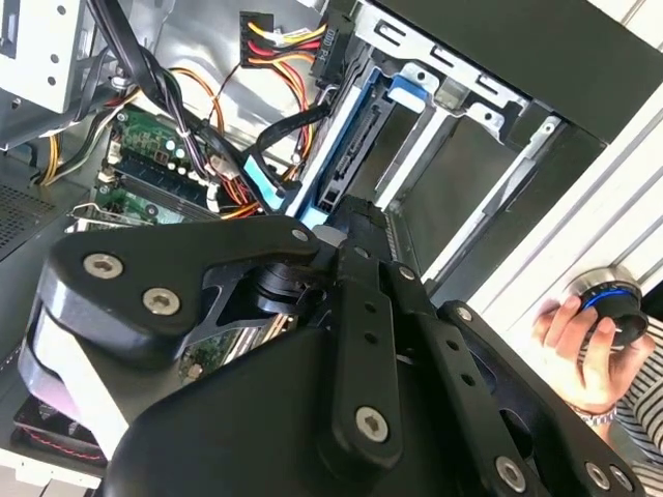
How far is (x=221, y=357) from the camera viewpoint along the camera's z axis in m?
0.459

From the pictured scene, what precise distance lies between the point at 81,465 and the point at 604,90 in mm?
426

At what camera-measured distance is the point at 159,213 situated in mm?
375

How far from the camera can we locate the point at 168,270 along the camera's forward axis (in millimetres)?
78

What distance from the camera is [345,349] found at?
0.246 feet

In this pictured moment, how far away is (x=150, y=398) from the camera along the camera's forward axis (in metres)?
0.065

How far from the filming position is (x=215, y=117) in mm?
338

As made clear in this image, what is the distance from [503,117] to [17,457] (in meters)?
0.420

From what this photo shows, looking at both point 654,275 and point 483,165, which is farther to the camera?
point 654,275

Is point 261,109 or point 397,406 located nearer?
point 397,406

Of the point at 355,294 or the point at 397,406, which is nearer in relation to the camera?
the point at 397,406

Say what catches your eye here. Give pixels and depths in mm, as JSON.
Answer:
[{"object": "blue-ringed knob", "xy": [613, 309], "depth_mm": 386}]

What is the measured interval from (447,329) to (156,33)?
0.853 ft

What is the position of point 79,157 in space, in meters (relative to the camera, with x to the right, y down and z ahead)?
(-0.209, -0.074, 0.341)

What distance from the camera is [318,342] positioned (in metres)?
0.084

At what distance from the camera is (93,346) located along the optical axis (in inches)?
2.61

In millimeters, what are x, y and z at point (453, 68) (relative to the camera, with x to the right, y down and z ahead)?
(50, -71, 163)

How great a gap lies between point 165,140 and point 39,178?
0.377 feet
